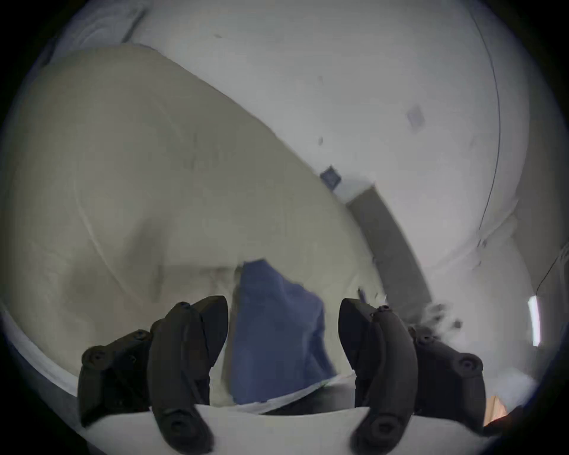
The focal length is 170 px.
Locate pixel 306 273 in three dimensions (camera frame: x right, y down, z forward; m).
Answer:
(0.055, 0.115, 0.410)

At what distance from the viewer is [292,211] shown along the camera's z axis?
1.730ft

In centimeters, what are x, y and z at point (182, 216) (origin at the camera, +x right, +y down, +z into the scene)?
(-15.6, -1.8, 22.7)

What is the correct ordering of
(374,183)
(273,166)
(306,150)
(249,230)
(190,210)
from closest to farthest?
1. (190,210)
2. (249,230)
3. (273,166)
4. (306,150)
5. (374,183)

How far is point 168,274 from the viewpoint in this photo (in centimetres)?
17.0

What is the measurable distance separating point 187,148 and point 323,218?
1.922 feet

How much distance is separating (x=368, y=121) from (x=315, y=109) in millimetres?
407

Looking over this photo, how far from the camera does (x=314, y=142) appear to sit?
1.082m

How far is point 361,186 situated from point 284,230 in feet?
4.038

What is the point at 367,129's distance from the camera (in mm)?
1002

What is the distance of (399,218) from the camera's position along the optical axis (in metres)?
1.771

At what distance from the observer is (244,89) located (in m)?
0.759

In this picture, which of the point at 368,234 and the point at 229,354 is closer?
the point at 229,354

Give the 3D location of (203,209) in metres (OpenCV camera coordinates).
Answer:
(-0.139, -0.032, 0.264)

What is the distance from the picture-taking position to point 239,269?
0.262 meters

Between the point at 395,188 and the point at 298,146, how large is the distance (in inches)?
42.91

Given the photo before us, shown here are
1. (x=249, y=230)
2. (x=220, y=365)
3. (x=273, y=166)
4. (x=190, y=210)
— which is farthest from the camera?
(x=273, y=166)

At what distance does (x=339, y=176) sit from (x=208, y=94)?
1.115m

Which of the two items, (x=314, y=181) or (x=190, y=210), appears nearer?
(x=190, y=210)

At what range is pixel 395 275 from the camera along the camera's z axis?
861 mm

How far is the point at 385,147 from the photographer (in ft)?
3.624

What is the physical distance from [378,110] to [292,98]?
621 mm

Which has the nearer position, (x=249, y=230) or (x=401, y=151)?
(x=249, y=230)
